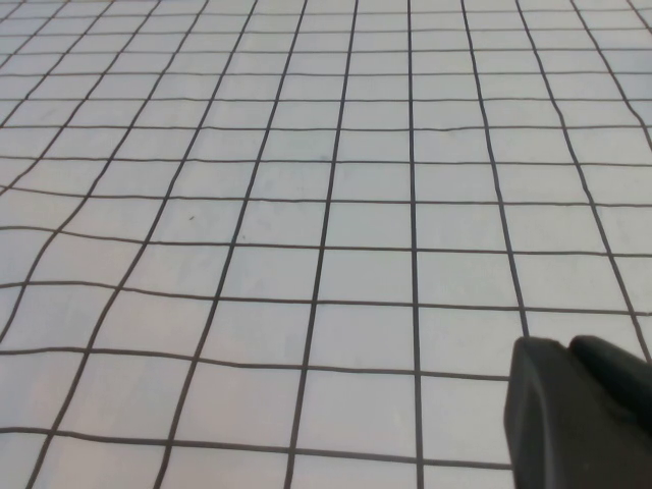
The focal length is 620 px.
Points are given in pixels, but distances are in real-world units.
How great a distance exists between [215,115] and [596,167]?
10.76 inches

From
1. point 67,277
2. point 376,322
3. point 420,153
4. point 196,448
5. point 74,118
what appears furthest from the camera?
point 74,118

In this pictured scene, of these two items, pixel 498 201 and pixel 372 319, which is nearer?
pixel 372 319

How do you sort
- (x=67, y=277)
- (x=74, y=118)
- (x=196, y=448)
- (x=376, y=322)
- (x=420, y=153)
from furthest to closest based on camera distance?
(x=74, y=118) > (x=420, y=153) > (x=67, y=277) > (x=376, y=322) > (x=196, y=448)

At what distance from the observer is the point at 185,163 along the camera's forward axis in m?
0.431

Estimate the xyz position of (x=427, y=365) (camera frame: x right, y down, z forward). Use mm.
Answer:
(45, 53, 284)

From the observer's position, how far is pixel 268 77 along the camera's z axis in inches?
20.24

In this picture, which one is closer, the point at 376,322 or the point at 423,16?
the point at 376,322

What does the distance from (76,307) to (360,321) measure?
15.3 cm

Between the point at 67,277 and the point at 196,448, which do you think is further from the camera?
the point at 67,277

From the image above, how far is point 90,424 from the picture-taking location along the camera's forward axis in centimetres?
27.8

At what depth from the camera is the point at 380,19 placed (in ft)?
1.902

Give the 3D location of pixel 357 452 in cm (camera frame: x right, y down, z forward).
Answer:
(1.2, 8.2, 25.3)

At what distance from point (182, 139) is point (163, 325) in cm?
18.2

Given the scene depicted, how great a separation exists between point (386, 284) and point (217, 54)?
32.8 cm

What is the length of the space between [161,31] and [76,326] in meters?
0.379

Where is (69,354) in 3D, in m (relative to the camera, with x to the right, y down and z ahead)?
(-0.129, 0.052, 0.311)

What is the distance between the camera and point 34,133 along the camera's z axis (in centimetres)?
47.9

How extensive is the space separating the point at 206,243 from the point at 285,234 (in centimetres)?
4.7

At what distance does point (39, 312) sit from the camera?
0.335m

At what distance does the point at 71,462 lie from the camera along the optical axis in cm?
26.6

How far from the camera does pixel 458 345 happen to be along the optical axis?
29.0cm

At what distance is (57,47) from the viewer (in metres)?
0.599
